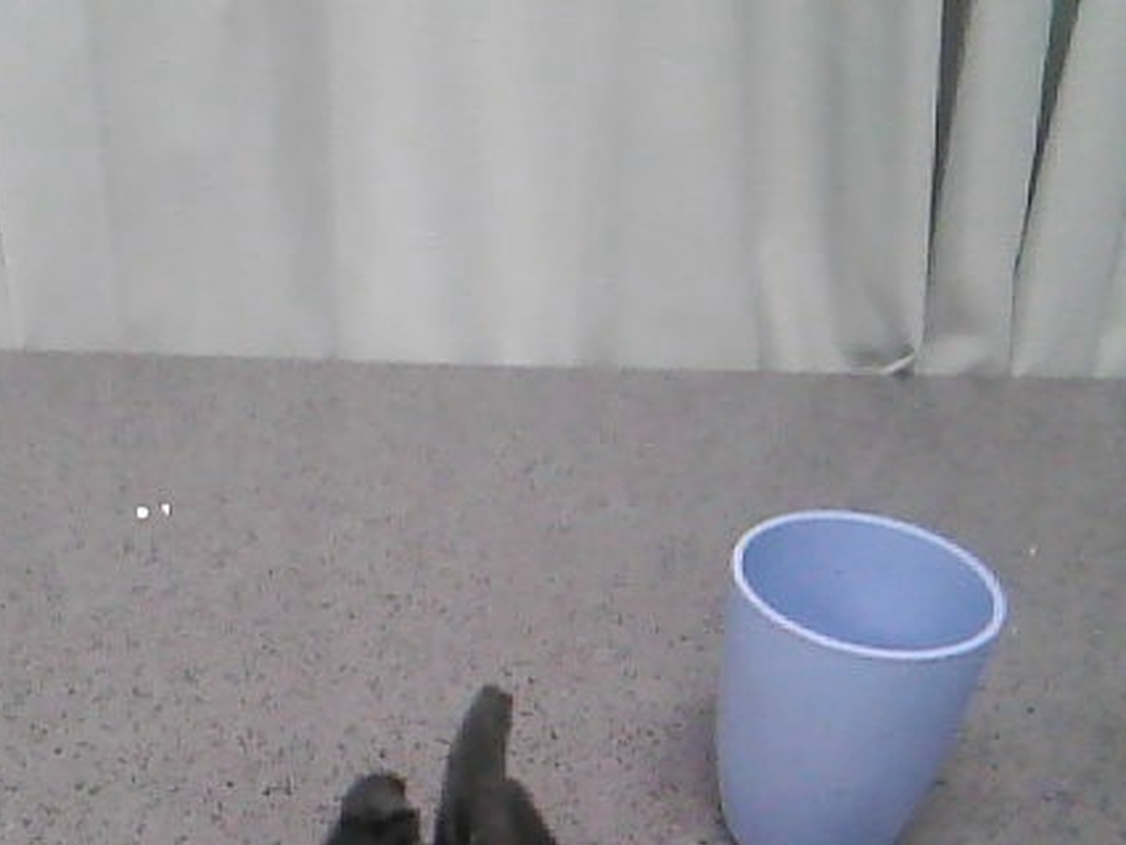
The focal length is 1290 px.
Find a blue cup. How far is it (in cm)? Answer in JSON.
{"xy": [863, 621], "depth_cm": 43.6}
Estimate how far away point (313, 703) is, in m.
0.49
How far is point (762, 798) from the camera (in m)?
0.41
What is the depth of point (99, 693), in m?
0.50
